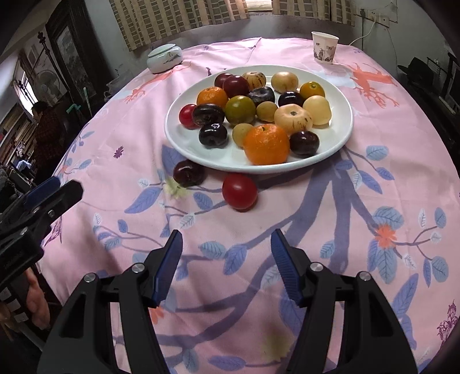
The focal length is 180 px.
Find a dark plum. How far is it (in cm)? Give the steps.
Pixel: (189, 173)
Edges: (173, 168), (203, 181)
Apparent span = sqrt((203 - 173)**2 + (181 - 168)**2) = 33 px
Real span ~ 3.5 cm
Distance = focal length * real span / apparent span = 180 * 3.5 / 33 = 19.1 cm
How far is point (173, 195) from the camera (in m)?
0.184
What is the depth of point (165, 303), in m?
0.127
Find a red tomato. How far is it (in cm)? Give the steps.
Pixel: (239, 191)
Edges: (222, 188), (257, 197)
Apparent span = sqrt((257 - 222)**2 + (197 - 188)**2) = 36 px
Real span ~ 3.2 cm
Distance = focal length * real span / apparent span = 180 * 3.2 / 36 = 16.0 cm
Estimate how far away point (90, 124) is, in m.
0.381
